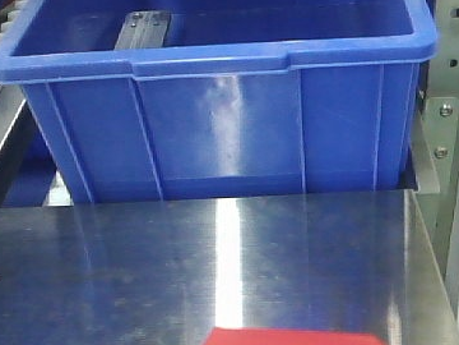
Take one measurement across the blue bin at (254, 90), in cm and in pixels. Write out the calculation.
Actual size: about 31.8 cm
Edge pixels: (24, 90), (415, 90)
Size in the image = 415 - 24 = 391 px
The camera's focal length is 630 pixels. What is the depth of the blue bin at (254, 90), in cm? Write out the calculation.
Depth = focal length * actual size / size in the image = 630 * 31.8 / 391 = 51.2 cm
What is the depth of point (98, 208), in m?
0.587
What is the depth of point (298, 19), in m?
0.888
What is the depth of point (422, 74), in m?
0.690
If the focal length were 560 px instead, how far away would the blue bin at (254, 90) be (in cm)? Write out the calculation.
Depth = focal length * actual size / size in the image = 560 * 31.8 / 391 = 45.5 cm
